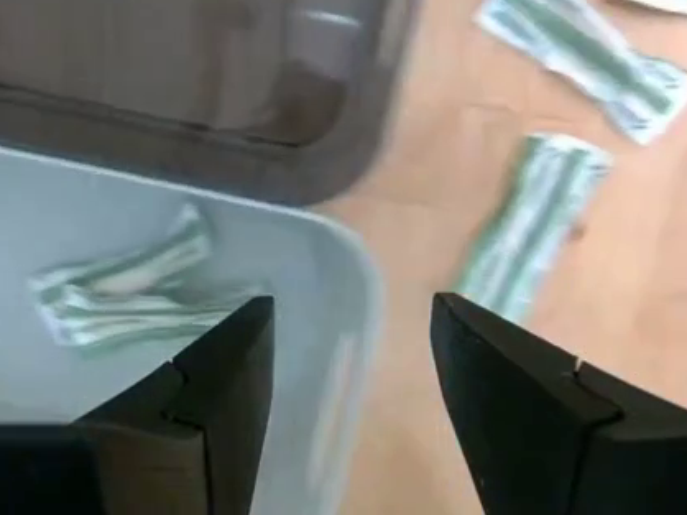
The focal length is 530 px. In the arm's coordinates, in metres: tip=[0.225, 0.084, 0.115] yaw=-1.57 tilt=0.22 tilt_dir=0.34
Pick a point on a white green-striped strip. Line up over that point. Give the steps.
White green-striped strip: pixel (562, 170)
Spot straight below the gripper: (344, 227)
Error right in the picture ≈ 0.090 m
Error up in the picture ≈ 0.025 m
Picture right, in the arm's axes = (cos(yaw), sin(yaw)) = (cos(-1.57), sin(-1.57)) = (0.001, -1.000)
Picture up, in the arm's axes = (-sin(yaw), cos(yaw)) = (1.000, 0.001)
Move = error right × picture right + error up × picture up = 0.090 × (0.001, -1.000) + 0.025 × (1.000, 0.001) = (0.025, -0.090) m
New position = tip + move = (0.225, 0.084) + (0.025, -0.090) = (0.250, -0.006) m
Distance to move = √(0.025² + (-0.090)²) = 0.093 m
Already lined up (within 0.02 m)? 0.093 ≥ 0.02, so no
